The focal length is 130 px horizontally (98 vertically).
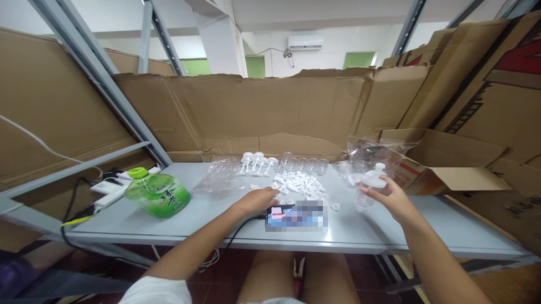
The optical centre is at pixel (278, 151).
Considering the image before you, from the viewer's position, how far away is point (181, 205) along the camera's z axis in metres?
0.403

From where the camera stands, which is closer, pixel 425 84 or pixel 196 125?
pixel 425 84

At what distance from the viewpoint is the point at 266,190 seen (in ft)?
1.258

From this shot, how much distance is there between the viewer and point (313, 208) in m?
0.339

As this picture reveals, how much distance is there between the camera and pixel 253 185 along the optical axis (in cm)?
48.4

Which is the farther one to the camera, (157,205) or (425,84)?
(425,84)

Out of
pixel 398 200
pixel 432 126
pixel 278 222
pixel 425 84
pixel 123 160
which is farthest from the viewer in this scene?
pixel 123 160

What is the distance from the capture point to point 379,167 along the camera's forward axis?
29.3cm

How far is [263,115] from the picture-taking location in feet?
1.752

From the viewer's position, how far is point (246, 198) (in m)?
0.341

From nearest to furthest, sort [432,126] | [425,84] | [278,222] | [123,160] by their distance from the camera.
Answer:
[278,222] < [425,84] < [432,126] < [123,160]

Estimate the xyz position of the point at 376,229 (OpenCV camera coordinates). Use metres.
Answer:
(0.249, 0.264, 0.338)

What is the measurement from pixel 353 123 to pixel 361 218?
0.415 m

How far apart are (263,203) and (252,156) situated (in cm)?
30.2

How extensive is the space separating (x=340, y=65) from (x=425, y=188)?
3.604 m

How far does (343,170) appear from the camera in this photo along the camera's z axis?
546 millimetres

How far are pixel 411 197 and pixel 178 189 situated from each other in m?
0.725

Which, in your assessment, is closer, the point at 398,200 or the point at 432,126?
the point at 398,200

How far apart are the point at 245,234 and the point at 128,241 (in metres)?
0.348

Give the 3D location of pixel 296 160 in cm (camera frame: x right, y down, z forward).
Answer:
(8.1, 5.8, 60.2)

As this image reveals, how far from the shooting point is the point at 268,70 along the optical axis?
3.009 meters

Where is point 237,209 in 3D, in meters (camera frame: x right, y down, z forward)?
(-0.094, 0.177, 0.304)

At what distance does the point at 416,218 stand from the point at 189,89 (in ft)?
2.495
